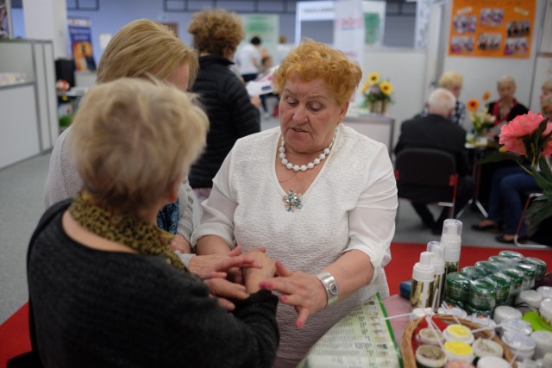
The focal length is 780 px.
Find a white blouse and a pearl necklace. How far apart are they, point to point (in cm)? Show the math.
White blouse: at (312, 226), depth ≈ 176.6 cm
Pearl necklace: at (309, 164), depth ≈ 184.7 cm
Gap across the image ≈ 14.3 cm
Depth gap = 184.7 - 176.6 = 8.1 cm
Total distance = √(gap across the image² + depth gap²) = √(14.3² + 8.1²) = 16.4 cm
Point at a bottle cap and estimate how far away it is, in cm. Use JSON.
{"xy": [452, 239], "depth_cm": 178.5}
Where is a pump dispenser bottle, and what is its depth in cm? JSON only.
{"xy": [437, 272], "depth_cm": 172.1}
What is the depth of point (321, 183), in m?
1.806
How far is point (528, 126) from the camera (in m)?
1.802
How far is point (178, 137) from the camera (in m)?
1.316
